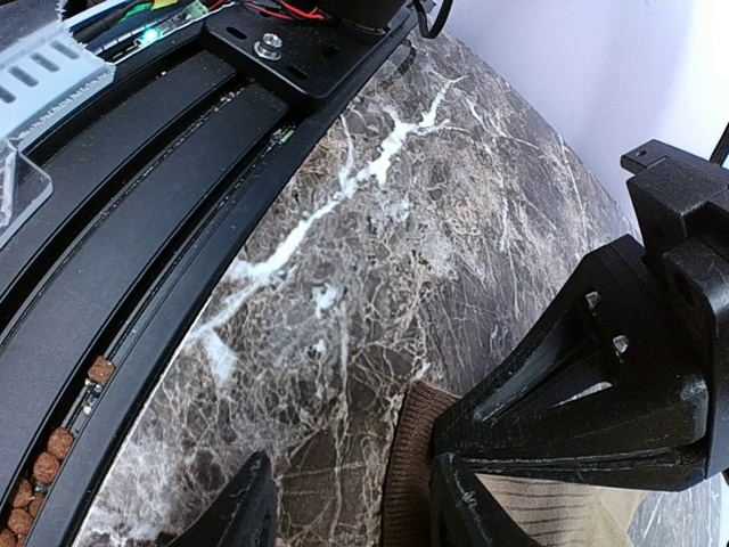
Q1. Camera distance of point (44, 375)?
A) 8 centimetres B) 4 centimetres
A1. A)

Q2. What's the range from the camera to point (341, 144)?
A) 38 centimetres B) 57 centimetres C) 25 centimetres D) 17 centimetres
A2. D)

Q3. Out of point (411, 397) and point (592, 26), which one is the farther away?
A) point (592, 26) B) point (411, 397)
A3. A)

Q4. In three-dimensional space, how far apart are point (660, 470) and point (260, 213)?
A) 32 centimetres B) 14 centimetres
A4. B)

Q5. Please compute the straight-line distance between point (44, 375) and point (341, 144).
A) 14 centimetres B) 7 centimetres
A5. A)

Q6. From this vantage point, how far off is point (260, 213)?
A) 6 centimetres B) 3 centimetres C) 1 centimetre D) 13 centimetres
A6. D)

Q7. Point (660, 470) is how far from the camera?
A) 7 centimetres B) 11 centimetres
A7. A)

